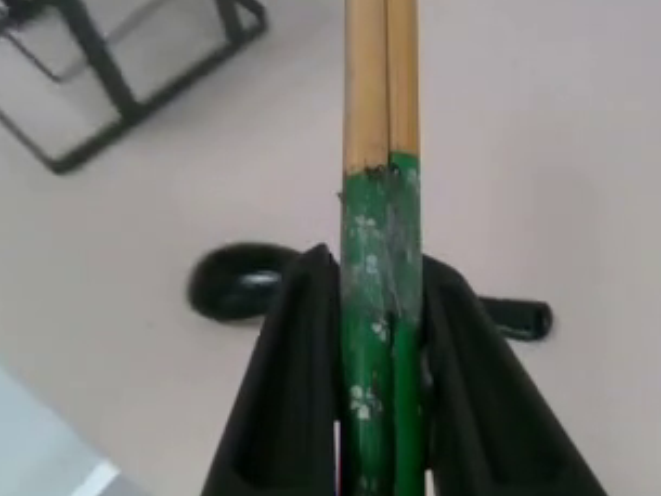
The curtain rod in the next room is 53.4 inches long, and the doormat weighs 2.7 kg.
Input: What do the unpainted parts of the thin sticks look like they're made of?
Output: Wood or bamboo
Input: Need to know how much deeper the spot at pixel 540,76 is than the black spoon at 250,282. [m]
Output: approximately 0.086 m
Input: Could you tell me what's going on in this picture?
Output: A black gripper holds two thin sticks with green patterned ends above a pale table, with a black spoon lying behind them and part of a dark metal frame at the upper left.
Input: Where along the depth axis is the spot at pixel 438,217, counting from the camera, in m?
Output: approximately 0.354 m
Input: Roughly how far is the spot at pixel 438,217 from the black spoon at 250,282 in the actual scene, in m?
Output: approximately 0.102 m
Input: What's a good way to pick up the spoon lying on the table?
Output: Grip it by the handle and lift it gently, keeping clear of the bowl end.
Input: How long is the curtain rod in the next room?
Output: The curtain rod is 53.4 inches long.
